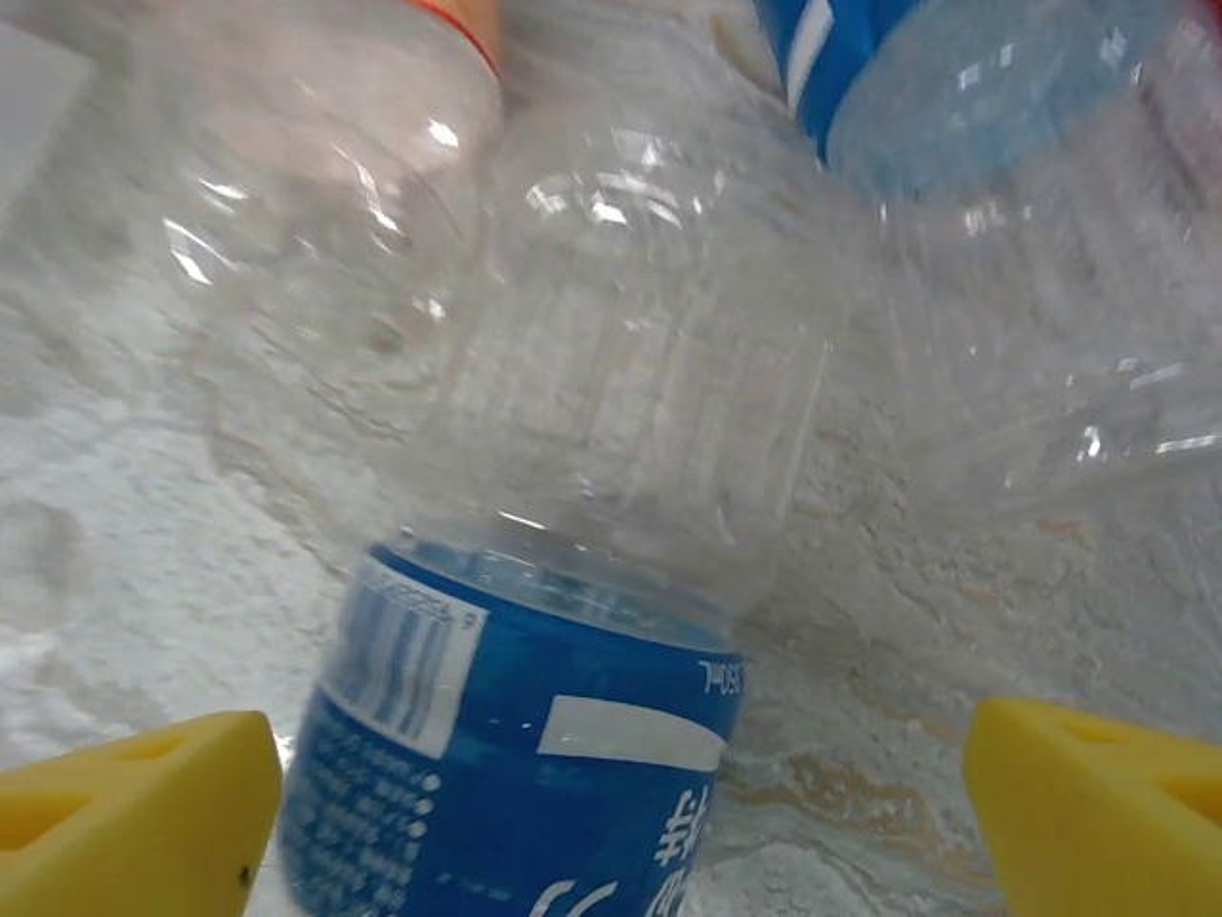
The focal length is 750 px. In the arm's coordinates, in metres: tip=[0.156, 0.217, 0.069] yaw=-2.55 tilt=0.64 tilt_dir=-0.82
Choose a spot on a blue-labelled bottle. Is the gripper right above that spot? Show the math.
Blue-labelled bottle: at (516, 765)
Where the gripper would land: (622, 741)
Gap right in the picture ≈ -0.012 m
Gap up in the picture ≈ -0.002 m
Picture right, in the arm's axes = (cos(yaw), sin(yaw)) = (cos(-2.55), sin(-2.55)) = (-0.830, -0.558)
Picture up, in the arm's axes = (-sin(yaw), cos(yaw)) = (0.558, -0.830)
Move = gap right × picture right + gap up × picture up = -0.012 × (-0.830, -0.558) + (-0.002) × (0.558, -0.830) = (0.009, 0.008) m
Target = tip + move = (0.156, 0.217) + (0.009, 0.008) = (0.165, 0.225) m
Length of the move = √(0.009² + 0.008²) = 0.012 m
Lined up (within 0.02 m)? 0.012 < 0.02, so yes
